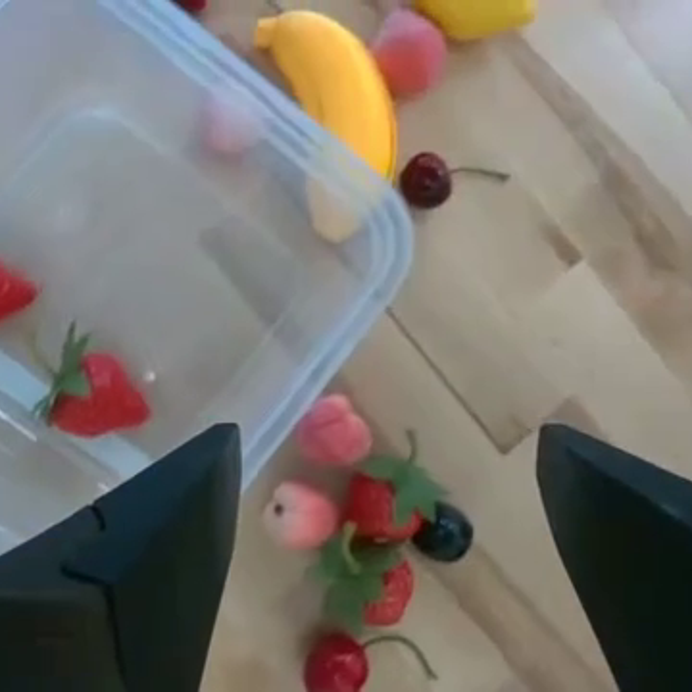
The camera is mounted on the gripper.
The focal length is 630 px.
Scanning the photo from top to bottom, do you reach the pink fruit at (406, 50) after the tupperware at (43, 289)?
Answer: No.
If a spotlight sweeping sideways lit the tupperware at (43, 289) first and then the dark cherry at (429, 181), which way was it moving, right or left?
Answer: Right.
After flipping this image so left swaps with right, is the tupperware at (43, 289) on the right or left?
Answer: Right.
